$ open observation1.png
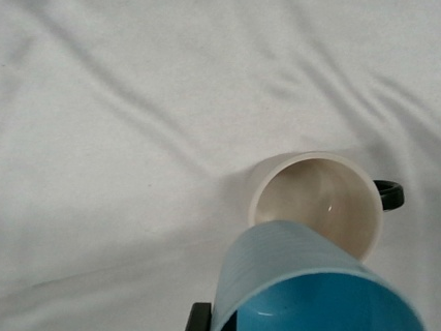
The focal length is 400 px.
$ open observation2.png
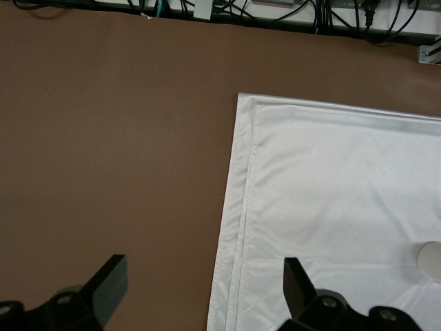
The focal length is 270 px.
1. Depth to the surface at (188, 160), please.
Approximately 610mm.
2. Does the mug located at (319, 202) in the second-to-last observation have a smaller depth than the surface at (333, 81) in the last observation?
Yes.
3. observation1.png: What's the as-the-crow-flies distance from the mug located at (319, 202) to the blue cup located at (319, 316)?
Approximately 172mm.
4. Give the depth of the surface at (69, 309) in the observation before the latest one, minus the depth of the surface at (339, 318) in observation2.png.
259mm.
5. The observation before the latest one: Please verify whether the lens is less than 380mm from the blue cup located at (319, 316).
Yes.
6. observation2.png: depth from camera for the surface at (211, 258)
Approximately 613mm.
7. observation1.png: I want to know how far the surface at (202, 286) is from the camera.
Approximately 357mm.
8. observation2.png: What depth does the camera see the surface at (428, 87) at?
Approximately 609mm.
